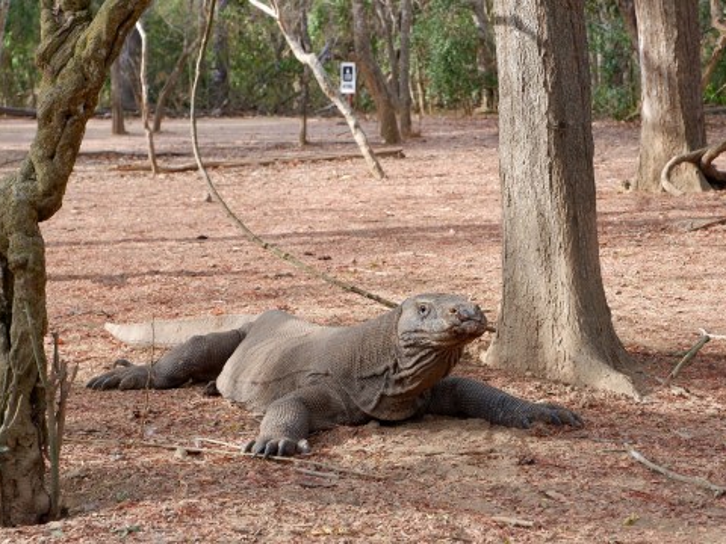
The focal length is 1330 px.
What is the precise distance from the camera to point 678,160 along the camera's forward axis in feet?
44.5

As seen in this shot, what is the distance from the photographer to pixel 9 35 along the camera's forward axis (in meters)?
34.1

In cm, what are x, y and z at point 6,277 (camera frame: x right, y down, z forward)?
(-116, 2, 439)

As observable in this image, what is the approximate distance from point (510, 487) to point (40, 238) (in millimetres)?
1803

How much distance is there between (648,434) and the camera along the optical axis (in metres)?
5.38

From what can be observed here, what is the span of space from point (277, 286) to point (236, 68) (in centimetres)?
3015

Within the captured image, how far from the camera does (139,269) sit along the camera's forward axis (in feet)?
33.8

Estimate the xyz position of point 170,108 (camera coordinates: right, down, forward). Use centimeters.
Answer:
(-535, -456, 3720)

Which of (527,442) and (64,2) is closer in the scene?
(64,2)

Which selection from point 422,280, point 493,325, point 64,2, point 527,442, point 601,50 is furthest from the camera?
point 601,50

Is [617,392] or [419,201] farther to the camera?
[419,201]

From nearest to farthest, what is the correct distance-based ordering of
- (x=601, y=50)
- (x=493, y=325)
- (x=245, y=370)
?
(x=245, y=370)
(x=493, y=325)
(x=601, y=50)

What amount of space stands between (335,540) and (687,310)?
4502 mm

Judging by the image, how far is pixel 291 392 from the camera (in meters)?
5.72

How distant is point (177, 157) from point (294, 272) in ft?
37.3

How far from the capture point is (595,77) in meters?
32.2

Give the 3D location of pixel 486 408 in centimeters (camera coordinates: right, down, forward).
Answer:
(51, 57, 555)

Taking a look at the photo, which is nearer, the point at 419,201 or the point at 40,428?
the point at 40,428

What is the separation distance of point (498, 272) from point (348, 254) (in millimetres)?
1617

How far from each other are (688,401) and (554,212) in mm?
1114

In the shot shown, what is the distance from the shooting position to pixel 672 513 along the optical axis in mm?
4367

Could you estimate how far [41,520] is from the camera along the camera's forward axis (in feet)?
14.3

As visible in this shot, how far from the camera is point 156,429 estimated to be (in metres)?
5.59
